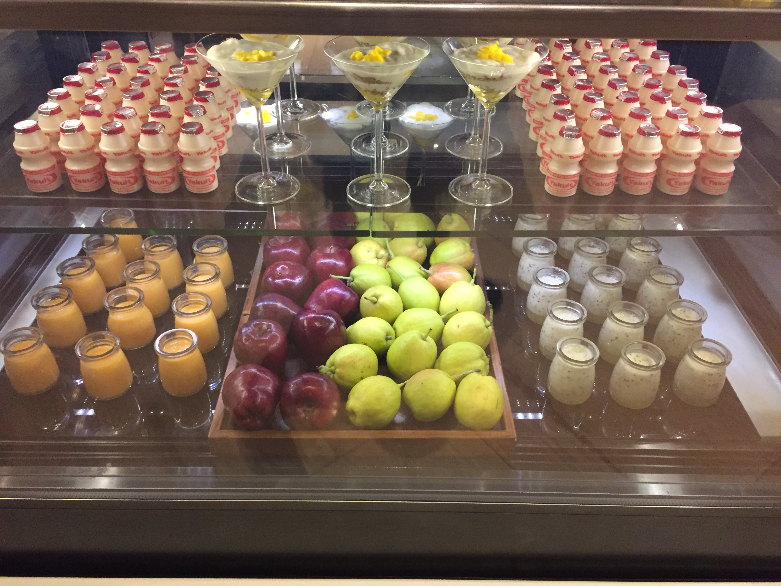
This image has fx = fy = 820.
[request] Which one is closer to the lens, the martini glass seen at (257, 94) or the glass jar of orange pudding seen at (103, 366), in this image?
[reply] martini glass
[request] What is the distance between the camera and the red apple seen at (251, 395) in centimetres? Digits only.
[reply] 90.3
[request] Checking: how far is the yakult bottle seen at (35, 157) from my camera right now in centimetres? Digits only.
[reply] 84.7
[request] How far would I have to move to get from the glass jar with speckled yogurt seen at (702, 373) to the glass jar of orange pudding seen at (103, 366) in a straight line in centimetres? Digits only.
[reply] 68.7
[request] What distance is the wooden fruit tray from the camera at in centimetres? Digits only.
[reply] 92.1
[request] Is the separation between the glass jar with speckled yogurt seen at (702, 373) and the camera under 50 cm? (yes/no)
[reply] no
